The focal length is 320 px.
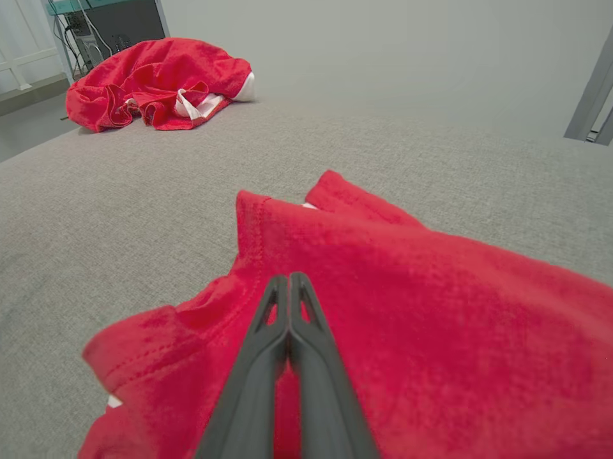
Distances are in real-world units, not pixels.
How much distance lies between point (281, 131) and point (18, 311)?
26.2 cm

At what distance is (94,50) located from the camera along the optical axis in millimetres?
1305

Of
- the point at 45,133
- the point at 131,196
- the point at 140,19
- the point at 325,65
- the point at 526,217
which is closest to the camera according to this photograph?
the point at 526,217

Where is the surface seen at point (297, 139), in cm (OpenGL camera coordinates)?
(-1.0, 8.7, -30.8)

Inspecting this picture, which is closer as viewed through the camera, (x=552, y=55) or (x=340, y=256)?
(x=340, y=256)

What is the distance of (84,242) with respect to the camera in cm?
20.8

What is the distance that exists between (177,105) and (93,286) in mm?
261

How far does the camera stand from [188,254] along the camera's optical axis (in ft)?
0.62

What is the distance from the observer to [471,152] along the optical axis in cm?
27.3

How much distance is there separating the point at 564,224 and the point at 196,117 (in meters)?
0.34

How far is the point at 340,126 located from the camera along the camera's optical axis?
0.34 metres

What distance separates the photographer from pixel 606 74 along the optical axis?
1.552 ft

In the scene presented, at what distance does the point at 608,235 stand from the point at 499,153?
0.11 m

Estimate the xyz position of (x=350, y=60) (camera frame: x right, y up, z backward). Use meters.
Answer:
(0.089, 0.350, -0.660)

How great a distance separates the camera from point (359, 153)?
0.28 meters

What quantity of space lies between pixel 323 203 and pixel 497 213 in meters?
0.11

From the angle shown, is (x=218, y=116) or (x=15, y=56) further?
(x=15, y=56)

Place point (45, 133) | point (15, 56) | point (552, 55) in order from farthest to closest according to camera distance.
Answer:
point (15, 56), point (45, 133), point (552, 55)

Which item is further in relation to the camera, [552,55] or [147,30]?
[147,30]

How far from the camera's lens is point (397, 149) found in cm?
28.2

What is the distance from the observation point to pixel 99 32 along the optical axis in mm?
1236

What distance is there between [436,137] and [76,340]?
0.32 metres

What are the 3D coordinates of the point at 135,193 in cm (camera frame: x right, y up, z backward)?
(-14.1, 2.9, -24.9)
